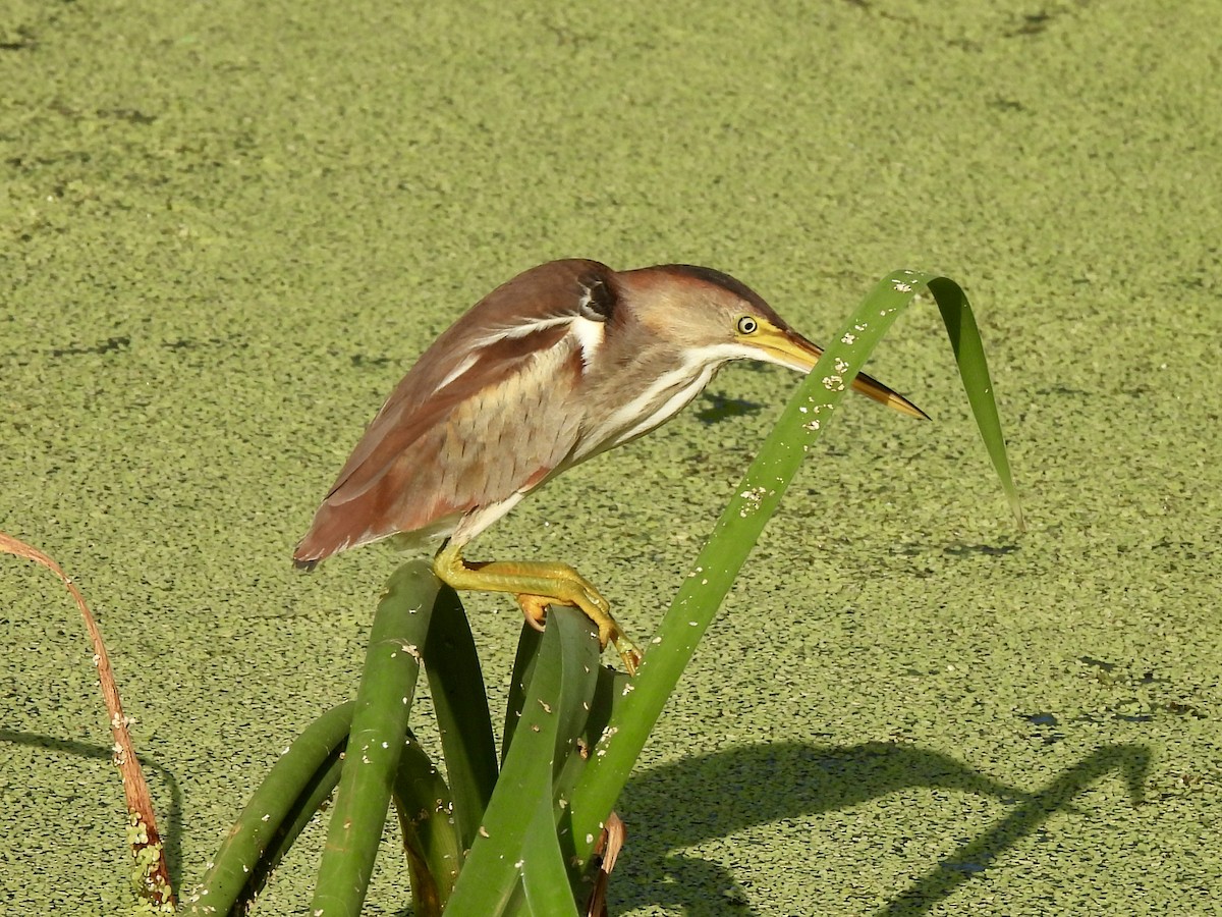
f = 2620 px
distance from camera to the green leaf near (758, 515)? Answer in centimetres. A rough figure will do.
60 centimetres
Check whether the distance from the camera to the point at (531, 386) exceeds 150 centimetres. Write 1 for yes and 0 for no.
0
Let me know the depth of the bird. Answer in centimetres. A rough figure will do.
78 centimetres
How far off is the green leaf near (758, 515) from the point at (1100, 718)? Answer in centimetres. A rough figure will do.
30 centimetres
What's the z-distance of the point at (1117, 667) from the camera? Answer in centimetres. A rough figure will do.
89 centimetres
Please identify which of the point at (849, 460) and the point at (1100, 718) is nearest the camera.
the point at (1100, 718)
how far the bird near (543, 415) from the point at (1117, 667)
Answer in centimetres. A rough figure will do.
24 centimetres
